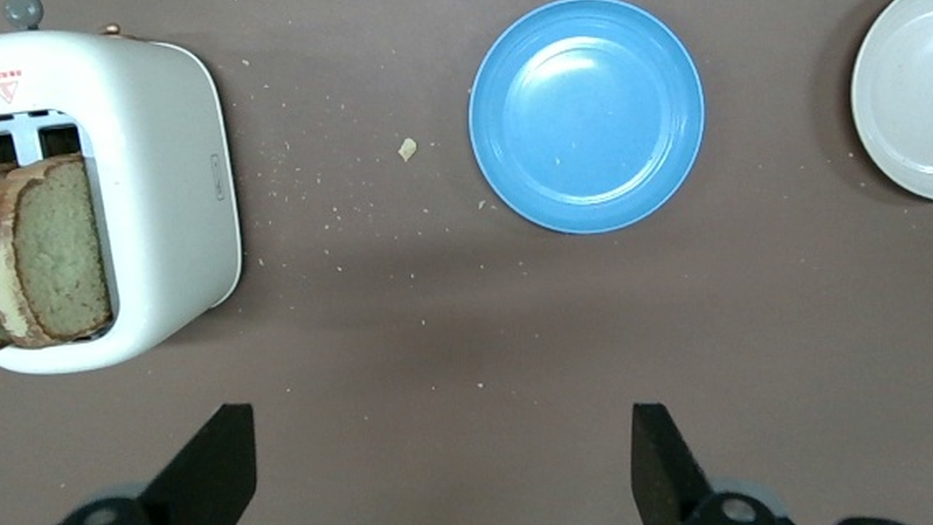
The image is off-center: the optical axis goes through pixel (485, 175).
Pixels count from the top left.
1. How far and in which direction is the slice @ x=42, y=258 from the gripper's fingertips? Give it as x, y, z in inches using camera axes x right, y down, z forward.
(-9.5, -0.6, 7.7)
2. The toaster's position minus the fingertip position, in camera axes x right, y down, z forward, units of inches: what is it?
(-8.7, -4.3, 9.7)
